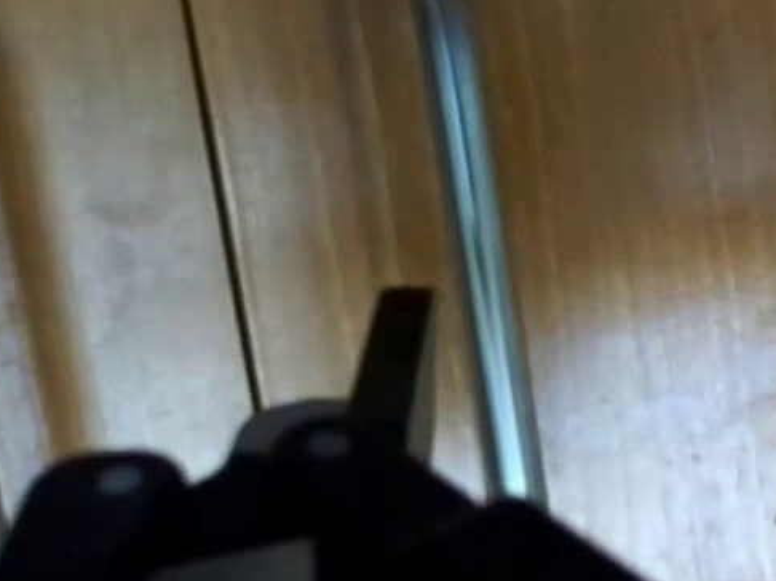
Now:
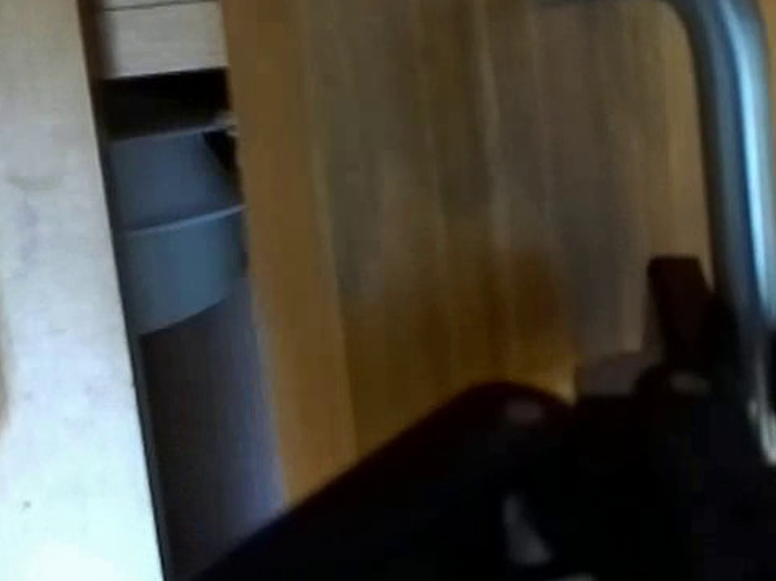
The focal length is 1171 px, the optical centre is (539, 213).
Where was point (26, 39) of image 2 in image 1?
[109, 16]
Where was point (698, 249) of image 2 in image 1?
moved
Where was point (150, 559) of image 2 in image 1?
out of view
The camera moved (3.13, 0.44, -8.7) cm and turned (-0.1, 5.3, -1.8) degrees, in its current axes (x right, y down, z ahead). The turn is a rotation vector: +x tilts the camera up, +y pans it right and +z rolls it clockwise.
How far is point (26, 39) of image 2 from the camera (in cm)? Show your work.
Same point in image 1: (109, 16)
Lens distortion: small
Corrected for the turn = (109, 16) rotated by (0.1, -5.3, 1.8) degrees = (-12, -10)
Parallax in y = -10 - 39 = -49 px
Pixels from centre = -10 - 213 = -223 px
Depth = (focal length × move down - pixels from centre × move ahead) / parallax = (1171 × 0.44 - (-223) × (-8.7)) / (-49) = (515.24 - 1940.1) / (-49) = -1424.86 / (-49) = 29.1 cm
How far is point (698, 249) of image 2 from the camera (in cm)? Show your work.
Same point in image 1: it moved, so can't triangulate
Estimated depth ≈ 18.9 cm
